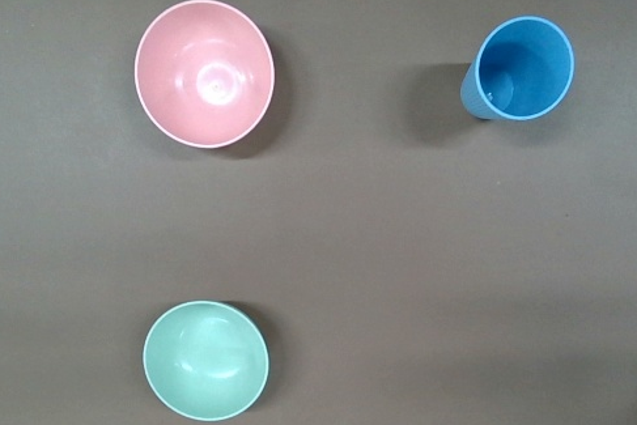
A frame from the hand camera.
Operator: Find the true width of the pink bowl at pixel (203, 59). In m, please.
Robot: 0.13 meters
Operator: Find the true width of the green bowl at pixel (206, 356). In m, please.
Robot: 0.14 meters
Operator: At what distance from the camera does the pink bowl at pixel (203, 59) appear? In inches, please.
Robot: 20 inches
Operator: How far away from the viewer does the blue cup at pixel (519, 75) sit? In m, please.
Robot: 0.50 meters
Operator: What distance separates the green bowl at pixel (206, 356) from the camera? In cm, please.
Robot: 59 centimeters
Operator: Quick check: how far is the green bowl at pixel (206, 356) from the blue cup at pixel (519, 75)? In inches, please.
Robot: 18 inches
